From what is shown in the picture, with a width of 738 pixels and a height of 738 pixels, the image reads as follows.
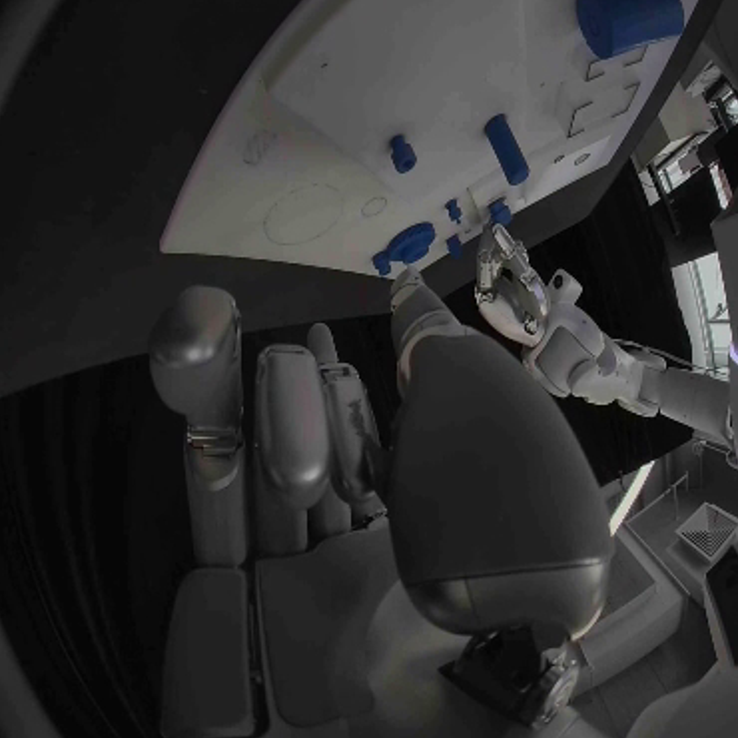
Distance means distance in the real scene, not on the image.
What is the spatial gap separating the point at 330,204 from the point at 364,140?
0.220 feet

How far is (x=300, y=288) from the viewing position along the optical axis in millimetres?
305

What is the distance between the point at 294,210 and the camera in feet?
0.564

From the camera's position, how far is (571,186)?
311mm

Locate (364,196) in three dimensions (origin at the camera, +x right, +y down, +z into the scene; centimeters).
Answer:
(-0.5, -10.7, 19.2)

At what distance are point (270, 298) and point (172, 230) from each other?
0.165 m

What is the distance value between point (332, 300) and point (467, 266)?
0.333 metres

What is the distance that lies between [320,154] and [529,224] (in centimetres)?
46.9

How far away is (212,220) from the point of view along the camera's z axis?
14.1cm

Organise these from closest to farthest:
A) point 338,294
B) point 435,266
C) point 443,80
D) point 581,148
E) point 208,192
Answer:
point 443,80, point 208,192, point 581,148, point 338,294, point 435,266

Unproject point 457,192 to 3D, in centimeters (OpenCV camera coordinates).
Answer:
(8.7, -14.3, 23.9)

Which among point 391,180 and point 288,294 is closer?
point 391,180

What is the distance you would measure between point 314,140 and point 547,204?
42.7 cm

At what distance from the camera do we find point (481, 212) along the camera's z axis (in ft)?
0.932

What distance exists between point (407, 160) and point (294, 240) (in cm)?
11.4

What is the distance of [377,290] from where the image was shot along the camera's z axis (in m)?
0.452

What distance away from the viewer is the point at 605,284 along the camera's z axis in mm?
1103

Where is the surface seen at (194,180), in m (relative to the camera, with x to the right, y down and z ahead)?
(-0.091, -0.077, 0.109)

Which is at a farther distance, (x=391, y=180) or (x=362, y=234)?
(x=362, y=234)

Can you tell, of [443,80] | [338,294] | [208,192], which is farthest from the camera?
[338,294]

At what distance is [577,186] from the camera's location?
1.040 ft

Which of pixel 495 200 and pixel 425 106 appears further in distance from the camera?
pixel 495 200

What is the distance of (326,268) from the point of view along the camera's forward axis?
0.939 feet
